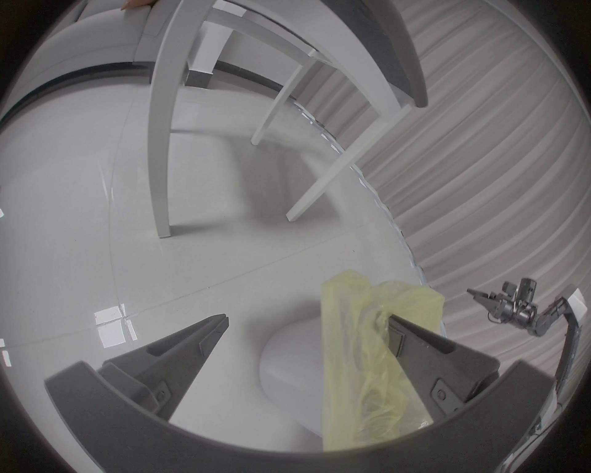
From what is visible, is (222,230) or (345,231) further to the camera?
(345,231)

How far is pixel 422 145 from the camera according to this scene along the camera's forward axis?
91.1cm

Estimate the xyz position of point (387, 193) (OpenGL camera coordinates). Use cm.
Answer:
(75.3, 36.8, -118.2)

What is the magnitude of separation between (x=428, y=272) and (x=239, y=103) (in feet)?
5.989

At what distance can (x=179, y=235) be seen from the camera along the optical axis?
10.83 inches

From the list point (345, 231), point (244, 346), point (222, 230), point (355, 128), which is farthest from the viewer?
point (355, 128)

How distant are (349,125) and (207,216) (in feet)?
5.013

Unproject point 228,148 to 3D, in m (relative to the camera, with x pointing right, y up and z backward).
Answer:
(-0.235, 0.307, -0.481)

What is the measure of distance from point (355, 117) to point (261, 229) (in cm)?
146.7

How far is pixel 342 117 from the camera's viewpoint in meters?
1.251

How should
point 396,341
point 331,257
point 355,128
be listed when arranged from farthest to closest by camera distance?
point 355,128
point 331,257
point 396,341

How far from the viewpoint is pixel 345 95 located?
46.11 inches

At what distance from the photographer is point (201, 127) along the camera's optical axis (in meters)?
0.453

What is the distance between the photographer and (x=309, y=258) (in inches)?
17.88

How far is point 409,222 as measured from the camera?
1.129m

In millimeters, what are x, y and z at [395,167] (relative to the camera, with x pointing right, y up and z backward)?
(800, 575, -1103)

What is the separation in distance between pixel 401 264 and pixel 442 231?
48.8 centimetres

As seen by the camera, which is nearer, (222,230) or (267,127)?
(222,230)

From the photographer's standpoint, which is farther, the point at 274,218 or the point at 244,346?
the point at 274,218

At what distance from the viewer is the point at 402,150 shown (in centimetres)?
100.7

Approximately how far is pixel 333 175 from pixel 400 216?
108.3 centimetres

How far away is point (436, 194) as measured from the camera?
918mm

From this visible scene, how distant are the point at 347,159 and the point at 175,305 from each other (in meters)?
0.438
